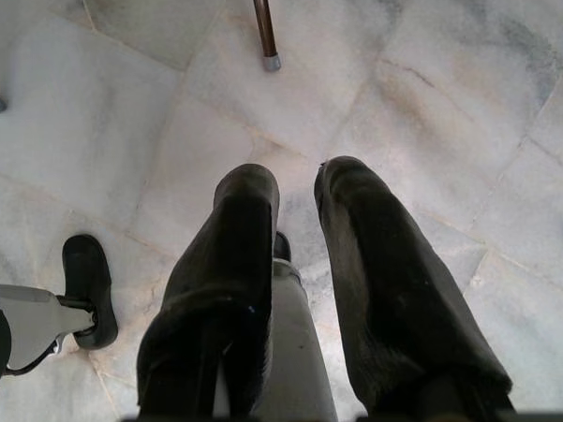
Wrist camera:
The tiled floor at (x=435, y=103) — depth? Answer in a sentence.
The range from the camera to the tiled floor at (x=435, y=103) is 64.6 centimeters.

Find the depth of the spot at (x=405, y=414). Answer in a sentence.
Seen from the camera, the spot at (x=405, y=414) lies at a depth of 7.3 centimeters.

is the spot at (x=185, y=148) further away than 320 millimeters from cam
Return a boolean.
true

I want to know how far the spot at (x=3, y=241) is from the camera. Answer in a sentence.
The camera sees the spot at (x=3, y=241) at a depth of 66.6 centimeters.

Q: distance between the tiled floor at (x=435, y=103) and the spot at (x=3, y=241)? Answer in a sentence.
From the tiled floor at (x=435, y=103) to the spot at (x=3, y=241) it is 79.4 centimeters.

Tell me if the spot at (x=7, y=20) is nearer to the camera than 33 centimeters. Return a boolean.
false

